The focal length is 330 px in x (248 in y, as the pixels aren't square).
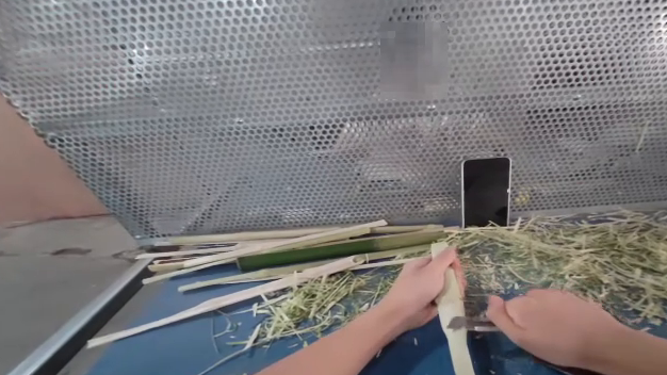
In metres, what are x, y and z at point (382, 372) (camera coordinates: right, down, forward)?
(0.045, 0.242, 0.277)

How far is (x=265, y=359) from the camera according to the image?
0.33 meters

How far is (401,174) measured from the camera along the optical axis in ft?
2.49

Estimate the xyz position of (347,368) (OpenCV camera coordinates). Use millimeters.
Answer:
(8, 216, 259)

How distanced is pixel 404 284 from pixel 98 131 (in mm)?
566

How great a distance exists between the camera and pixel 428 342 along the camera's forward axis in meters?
0.31

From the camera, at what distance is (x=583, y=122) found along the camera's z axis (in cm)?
74.2

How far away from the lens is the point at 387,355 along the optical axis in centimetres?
30.2

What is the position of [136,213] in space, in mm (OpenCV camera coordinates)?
(-353, 73, 677)

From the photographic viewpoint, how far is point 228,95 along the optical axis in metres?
0.69

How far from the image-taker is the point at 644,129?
728 mm

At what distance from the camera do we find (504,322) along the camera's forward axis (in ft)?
0.86

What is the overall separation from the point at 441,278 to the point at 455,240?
19.4cm

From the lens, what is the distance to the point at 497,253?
1.552 feet

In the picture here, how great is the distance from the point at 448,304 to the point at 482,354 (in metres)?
0.08
